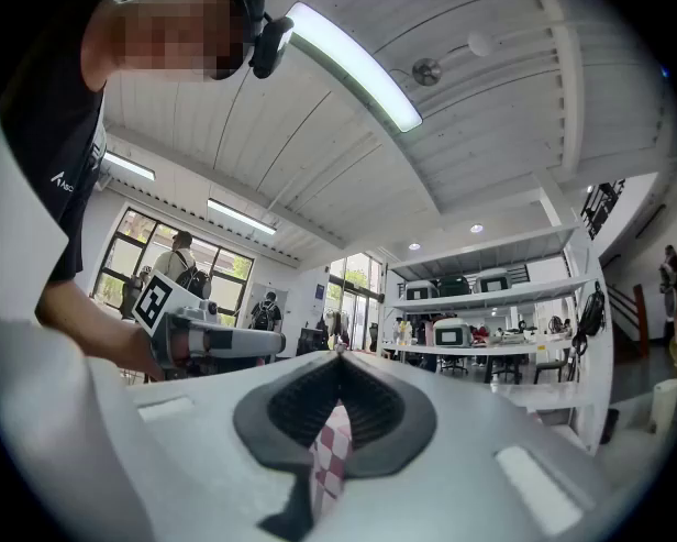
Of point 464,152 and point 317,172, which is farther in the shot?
point 317,172

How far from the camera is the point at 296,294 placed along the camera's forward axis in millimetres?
4695

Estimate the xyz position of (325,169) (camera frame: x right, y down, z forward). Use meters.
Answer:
(-0.165, -1.317, 1.956)

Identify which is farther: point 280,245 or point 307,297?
point 307,297

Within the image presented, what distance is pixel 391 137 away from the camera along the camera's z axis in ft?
4.22

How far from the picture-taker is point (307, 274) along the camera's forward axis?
510.9 centimetres

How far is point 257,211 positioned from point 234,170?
1.01 meters

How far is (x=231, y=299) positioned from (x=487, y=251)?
5.01m

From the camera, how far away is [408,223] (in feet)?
8.30

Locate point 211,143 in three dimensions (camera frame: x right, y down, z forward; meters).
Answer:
(-1.685, -1.693, 1.543)

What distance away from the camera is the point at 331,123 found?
1380 mm

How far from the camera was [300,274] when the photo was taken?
493.1 cm

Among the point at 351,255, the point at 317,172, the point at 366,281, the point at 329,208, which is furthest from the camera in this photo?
the point at 366,281

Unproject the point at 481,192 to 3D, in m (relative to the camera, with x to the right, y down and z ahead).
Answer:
(1.946, -1.059, 1.705)

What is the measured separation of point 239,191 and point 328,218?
5.098ft

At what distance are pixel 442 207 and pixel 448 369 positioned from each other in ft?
13.18

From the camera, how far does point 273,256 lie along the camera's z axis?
434.7 centimetres

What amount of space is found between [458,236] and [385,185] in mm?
5383

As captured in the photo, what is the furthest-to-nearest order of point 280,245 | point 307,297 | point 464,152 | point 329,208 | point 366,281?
point 366,281, point 307,297, point 280,245, point 329,208, point 464,152

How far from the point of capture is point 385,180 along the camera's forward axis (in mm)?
1996

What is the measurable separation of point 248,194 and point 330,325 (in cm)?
429.9

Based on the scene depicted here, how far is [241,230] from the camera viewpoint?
3643mm
